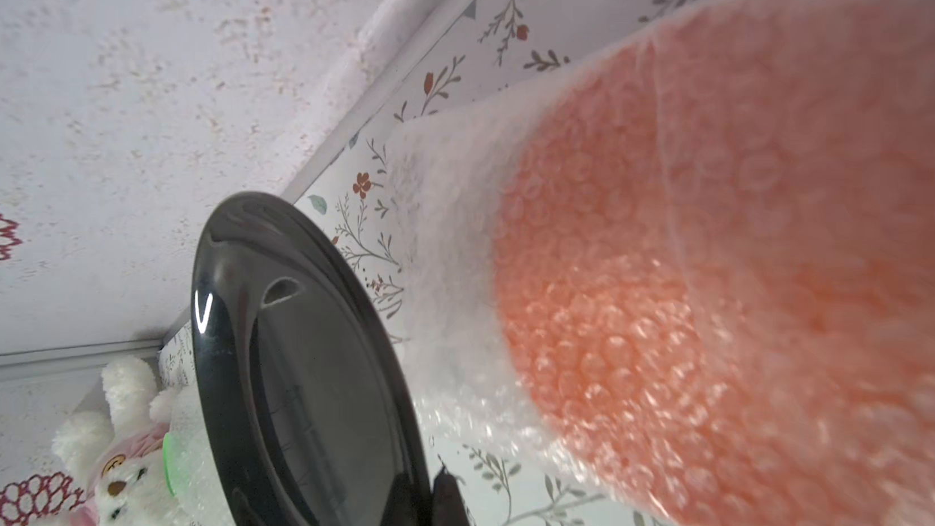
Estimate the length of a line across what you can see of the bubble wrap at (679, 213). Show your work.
Actual size ~ 15.0 cm
Edges: (679, 11), (679, 523)
Size in pixels = 523 - 11 = 512 px
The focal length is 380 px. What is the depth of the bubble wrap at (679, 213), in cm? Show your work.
Distance from the camera = focal length * actual size / size in pixels = 380 * 15.0 / 512 = 11.1 cm
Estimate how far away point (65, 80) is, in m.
0.23
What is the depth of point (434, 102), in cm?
22.7
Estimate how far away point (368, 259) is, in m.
0.27
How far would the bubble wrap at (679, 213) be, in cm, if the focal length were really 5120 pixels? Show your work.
Distance from the camera = focal length * actual size / size in pixels = 5120 * 15.0 / 512 = 150.0 cm
